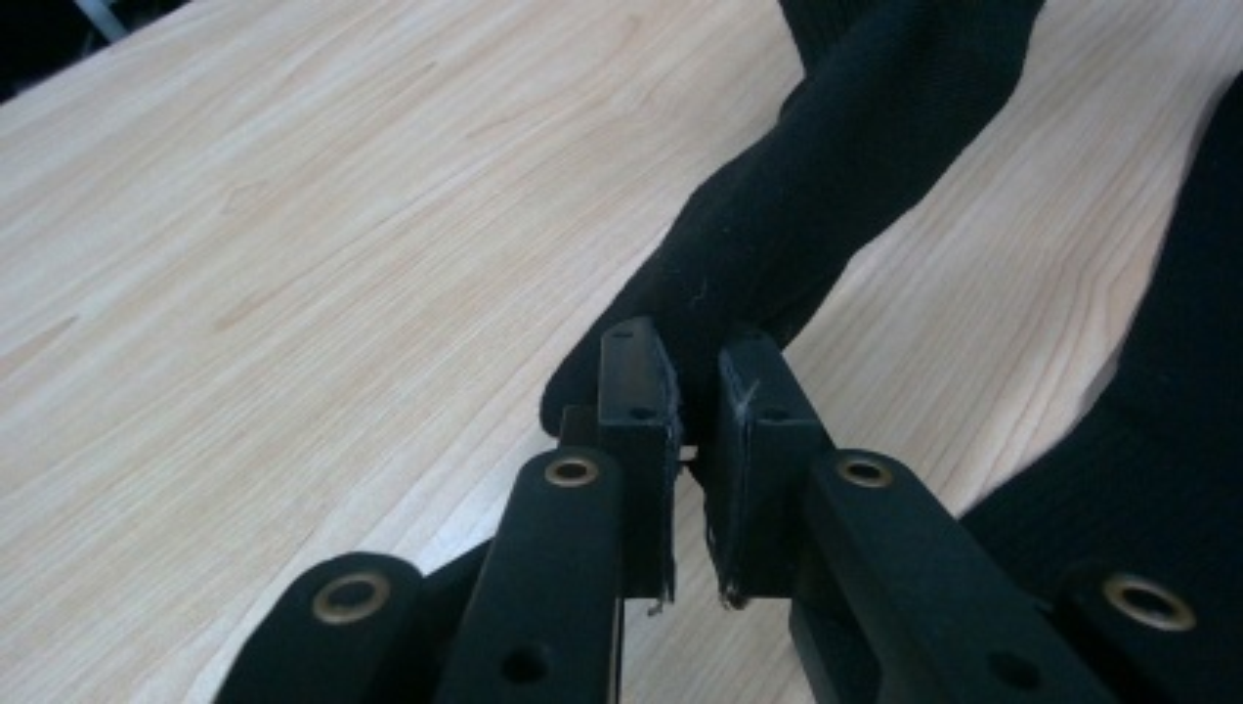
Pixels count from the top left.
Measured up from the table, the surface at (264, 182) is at 0.0 in.
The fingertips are 2.3 in off the table.
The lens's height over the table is 6.2 in.
